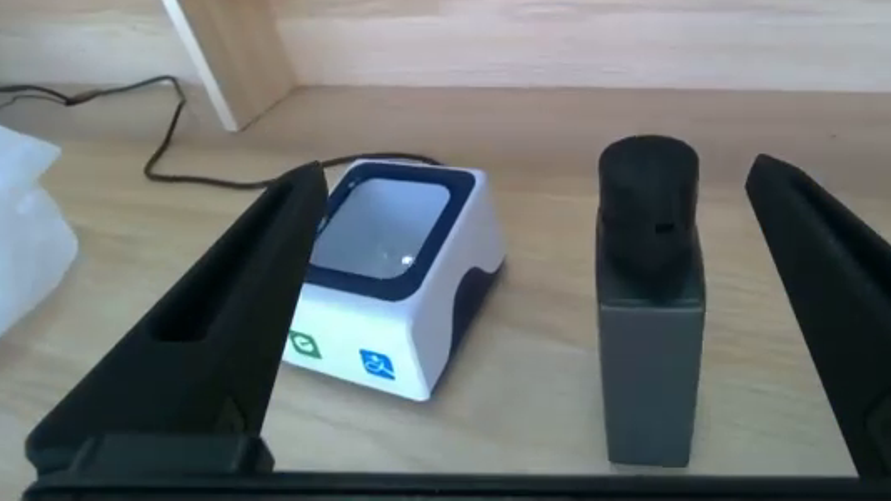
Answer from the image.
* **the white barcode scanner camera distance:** 0.269 metres
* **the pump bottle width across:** 0.031 metres
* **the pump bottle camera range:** 0.166 metres
